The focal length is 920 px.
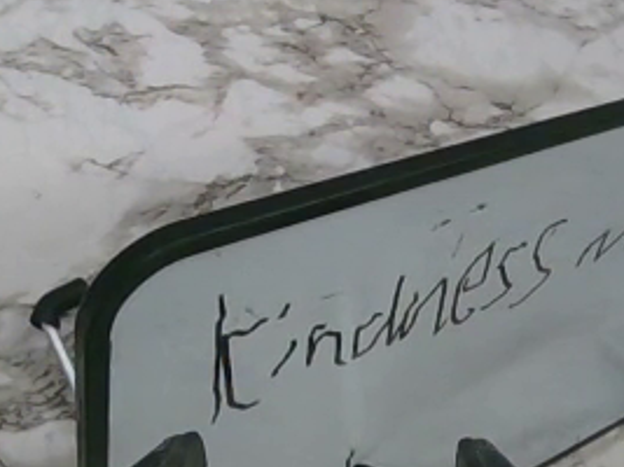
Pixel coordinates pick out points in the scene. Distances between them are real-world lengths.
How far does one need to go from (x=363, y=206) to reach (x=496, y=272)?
2.75 inches

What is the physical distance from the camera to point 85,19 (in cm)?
43.8

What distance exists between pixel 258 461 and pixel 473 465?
12.4 cm

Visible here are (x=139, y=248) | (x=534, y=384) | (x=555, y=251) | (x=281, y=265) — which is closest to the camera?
(x=139, y=248)

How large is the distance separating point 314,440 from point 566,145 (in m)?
0.104

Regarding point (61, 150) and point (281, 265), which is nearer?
point (281, 265)

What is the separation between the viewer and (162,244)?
0.562ft

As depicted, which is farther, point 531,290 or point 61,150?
point 61,150

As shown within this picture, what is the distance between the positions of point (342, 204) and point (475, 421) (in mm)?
154

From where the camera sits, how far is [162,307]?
17.7 cm

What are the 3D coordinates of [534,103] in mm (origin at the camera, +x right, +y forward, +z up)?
(132, 547, 76)

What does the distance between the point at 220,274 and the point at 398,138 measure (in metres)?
0.319

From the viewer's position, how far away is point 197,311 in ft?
0.603

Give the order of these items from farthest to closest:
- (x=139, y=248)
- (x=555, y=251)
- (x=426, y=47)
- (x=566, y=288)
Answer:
(x=426, y=47) > (x=566, y=288) > (x=555, y=251) > (x=139, y=248)

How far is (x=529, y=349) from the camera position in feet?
0.994

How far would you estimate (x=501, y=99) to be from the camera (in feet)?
1.759

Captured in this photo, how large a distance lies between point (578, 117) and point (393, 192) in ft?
0.206

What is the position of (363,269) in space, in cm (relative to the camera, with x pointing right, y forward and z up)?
(1.2, 21.1, -0.9)

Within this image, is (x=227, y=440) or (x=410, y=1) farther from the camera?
(x=410, y=1)

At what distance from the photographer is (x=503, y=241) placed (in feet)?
0.790

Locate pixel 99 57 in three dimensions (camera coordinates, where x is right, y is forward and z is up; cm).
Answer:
(-9.5, 43.2, 7.8)

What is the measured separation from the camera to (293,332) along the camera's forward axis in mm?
211

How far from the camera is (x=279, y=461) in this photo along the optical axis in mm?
248
